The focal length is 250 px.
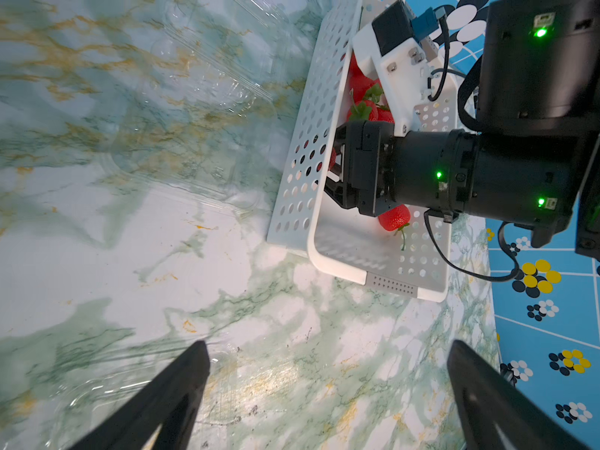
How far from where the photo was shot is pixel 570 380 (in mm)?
533

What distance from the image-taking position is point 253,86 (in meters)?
0.244

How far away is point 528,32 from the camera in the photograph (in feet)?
0.334

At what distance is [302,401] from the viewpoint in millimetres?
263

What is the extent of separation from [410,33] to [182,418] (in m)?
0.236

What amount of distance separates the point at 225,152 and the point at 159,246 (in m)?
0.089

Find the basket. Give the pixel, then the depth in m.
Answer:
(302, 164), 0.223 m

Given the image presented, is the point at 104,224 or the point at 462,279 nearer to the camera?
the point at 104,224

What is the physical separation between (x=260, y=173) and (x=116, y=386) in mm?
178

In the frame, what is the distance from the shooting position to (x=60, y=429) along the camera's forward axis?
0.168 meters

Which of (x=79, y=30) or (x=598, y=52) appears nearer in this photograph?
(x=598, y=52)

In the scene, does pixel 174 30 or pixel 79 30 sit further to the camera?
pixel 174 30

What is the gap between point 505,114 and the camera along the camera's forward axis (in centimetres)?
12.2

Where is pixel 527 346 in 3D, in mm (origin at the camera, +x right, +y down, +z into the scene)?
(570, 286, 591)

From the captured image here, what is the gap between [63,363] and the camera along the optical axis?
16.9cm

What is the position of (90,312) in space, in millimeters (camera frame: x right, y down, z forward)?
(-131, 51, 176)

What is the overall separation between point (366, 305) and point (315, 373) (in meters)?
0.100

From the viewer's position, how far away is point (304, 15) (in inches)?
11.17
